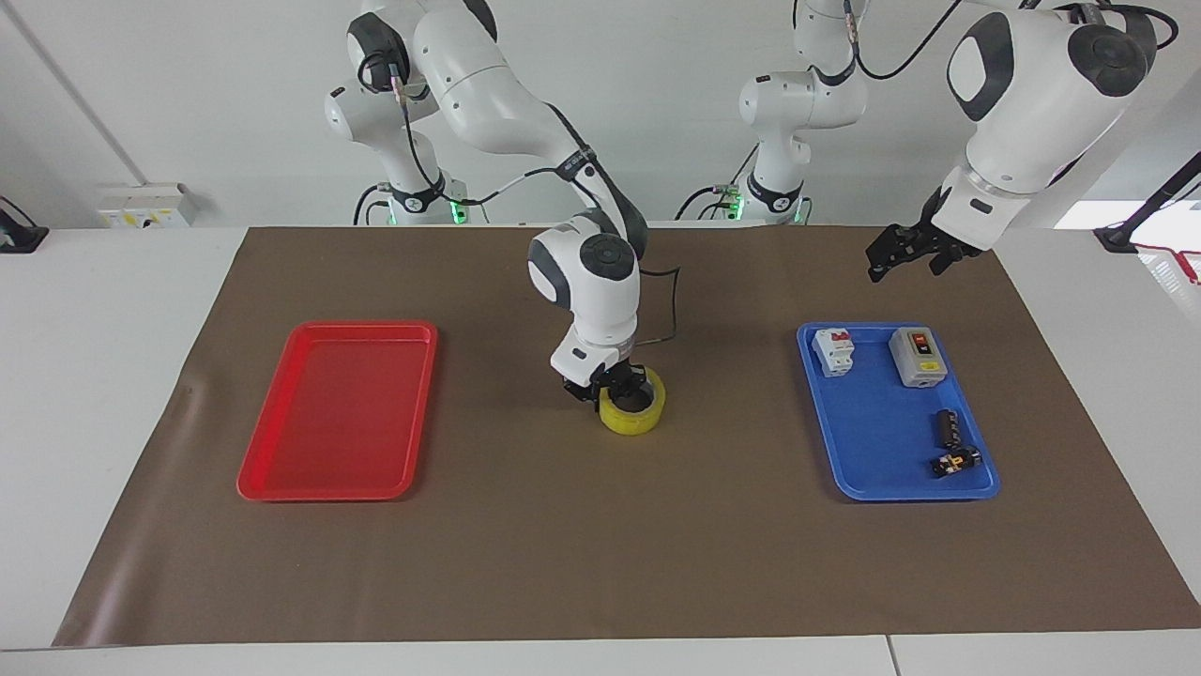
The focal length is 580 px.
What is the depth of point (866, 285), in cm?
116.1
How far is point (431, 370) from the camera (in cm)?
100.3
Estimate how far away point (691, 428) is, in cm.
96.8
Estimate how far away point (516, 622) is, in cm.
79.2
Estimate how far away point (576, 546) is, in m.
0.852
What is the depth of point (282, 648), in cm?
76.7
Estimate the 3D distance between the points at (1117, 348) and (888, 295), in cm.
42.9
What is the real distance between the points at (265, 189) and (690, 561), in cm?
181.4
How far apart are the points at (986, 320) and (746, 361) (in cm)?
49.6
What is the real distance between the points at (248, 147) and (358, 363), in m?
1.162
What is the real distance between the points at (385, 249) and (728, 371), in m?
0.741
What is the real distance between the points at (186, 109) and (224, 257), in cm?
81.8
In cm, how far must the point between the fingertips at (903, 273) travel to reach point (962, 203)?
20.9
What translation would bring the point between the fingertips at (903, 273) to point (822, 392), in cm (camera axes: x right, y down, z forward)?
-3.5, 18.2, 19.6
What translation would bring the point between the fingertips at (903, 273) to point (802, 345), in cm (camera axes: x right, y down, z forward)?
-4.9, 10.1, 25.3
